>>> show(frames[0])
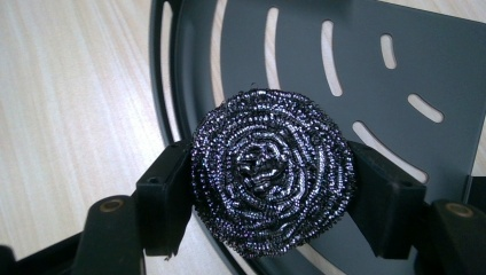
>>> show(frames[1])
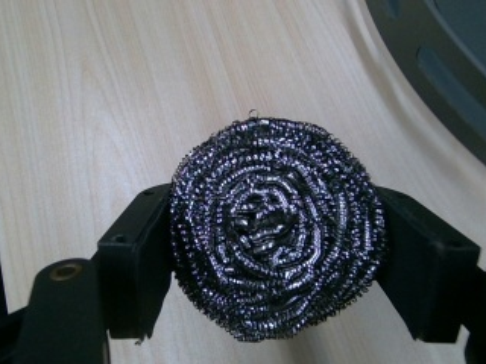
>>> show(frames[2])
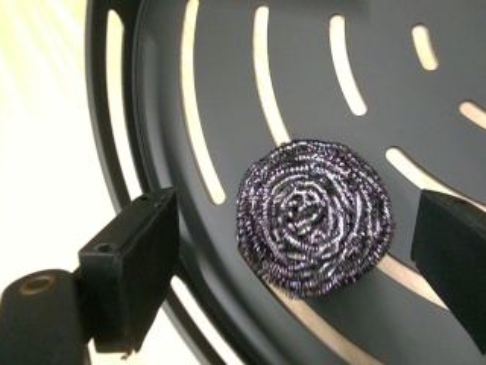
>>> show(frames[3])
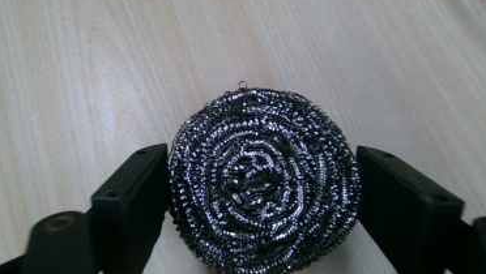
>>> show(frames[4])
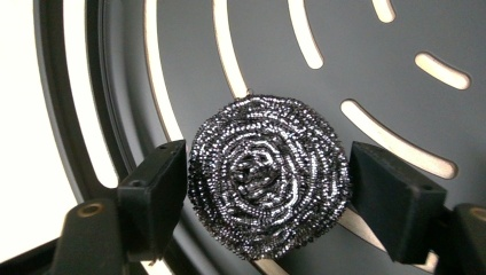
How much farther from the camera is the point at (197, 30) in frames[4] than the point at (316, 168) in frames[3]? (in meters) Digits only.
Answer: 0.052
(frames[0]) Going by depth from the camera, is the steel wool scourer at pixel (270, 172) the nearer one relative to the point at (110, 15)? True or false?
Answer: True
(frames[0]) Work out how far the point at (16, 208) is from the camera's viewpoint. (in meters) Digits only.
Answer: 0.185
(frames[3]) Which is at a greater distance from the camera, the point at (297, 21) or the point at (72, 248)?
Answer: point at (297, 21)
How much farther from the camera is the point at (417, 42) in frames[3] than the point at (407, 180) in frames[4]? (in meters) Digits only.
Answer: 0.062
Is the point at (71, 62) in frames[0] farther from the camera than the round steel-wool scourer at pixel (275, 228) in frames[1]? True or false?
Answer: True
